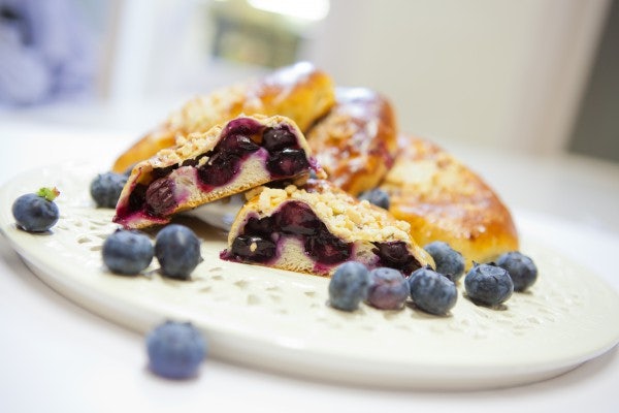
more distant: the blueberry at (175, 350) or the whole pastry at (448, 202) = whole pastry
